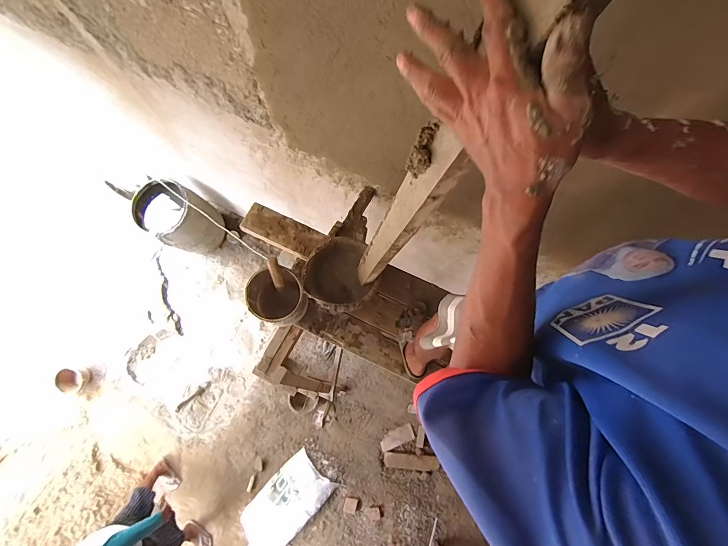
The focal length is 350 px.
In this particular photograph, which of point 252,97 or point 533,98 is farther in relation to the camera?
point 252,97

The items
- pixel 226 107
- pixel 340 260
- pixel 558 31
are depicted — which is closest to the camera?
pixel 558 31

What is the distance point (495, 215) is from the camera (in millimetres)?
286

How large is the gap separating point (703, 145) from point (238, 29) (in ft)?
3.454

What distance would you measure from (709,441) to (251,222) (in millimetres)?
1350

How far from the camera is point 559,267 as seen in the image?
4.796 ft

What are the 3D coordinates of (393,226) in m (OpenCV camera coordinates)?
(0.054, -0.086, 0.645)

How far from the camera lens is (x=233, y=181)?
2.345 meters

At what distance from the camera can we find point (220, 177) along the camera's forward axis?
7.777 ft

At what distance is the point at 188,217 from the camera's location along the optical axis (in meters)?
2.598

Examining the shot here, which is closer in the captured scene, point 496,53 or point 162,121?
point 496,53

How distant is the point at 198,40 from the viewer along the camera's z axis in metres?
1.082

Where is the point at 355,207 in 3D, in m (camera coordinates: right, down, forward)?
(-0.035, -0.274, 1.461)

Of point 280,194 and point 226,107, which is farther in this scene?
point 280,194

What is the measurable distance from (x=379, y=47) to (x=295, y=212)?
1622 mm

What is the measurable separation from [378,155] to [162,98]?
1078mm

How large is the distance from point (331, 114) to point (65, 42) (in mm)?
1261

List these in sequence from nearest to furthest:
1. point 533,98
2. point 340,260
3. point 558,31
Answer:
point 558,31
point 533,98
point 340,260

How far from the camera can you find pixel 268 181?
1989 mm

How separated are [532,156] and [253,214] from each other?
123.2cm

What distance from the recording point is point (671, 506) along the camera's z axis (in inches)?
5.52

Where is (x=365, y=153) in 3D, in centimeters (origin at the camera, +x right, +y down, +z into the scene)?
(0.4, -43.0, 125.1)

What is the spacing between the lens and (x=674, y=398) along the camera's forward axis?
0.558ft
